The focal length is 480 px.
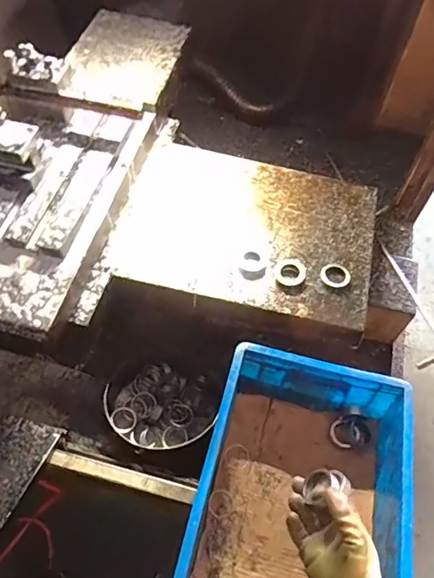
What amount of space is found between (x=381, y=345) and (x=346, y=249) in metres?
0.22

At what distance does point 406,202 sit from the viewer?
1005mm

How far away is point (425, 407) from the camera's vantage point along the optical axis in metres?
1.50

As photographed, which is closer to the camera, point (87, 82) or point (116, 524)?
point (87, 82)

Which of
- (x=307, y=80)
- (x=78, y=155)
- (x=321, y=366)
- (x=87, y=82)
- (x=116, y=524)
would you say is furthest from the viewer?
(x=116, y=524)

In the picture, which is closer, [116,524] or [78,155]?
[78,155]

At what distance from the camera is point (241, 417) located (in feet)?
2.48

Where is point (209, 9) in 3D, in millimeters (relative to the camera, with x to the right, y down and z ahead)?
(-17, -686, 1196)

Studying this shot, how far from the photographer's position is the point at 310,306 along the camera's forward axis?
741 millimetres

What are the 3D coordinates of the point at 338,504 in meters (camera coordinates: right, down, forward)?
(0.131, 0.233, 0.509)

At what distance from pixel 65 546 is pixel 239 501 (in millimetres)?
1029

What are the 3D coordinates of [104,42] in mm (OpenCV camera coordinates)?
(-214, -467, 925)

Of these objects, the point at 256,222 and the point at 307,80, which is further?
the point at 307,80

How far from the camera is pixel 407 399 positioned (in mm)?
663

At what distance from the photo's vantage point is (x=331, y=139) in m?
1.19

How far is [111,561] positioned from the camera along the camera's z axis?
4.722ft

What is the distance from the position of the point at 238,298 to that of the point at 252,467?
0.26 metres

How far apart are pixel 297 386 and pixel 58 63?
2.018 feet

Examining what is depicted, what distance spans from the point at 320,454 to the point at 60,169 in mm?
596

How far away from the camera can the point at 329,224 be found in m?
0.83

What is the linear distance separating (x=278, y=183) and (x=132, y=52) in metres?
0.38

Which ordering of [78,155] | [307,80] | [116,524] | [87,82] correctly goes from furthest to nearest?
[116,524], [307,80], [87,82], [78,155]

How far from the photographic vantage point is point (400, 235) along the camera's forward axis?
922 millimetres
